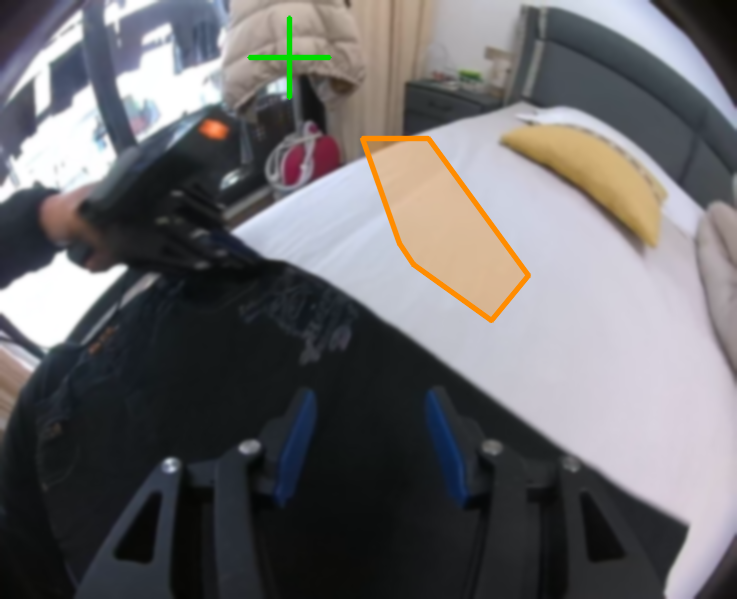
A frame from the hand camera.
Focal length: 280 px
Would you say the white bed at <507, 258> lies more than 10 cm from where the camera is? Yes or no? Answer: yes
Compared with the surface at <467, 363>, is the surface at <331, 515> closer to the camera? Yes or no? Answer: yes
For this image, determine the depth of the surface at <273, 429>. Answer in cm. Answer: 8.6 cm
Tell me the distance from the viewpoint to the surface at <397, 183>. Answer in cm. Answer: 40.5 cm
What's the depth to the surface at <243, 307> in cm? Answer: 23.8 cm
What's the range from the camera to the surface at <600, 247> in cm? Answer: 35.6 cm
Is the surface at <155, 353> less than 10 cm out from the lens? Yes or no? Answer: no
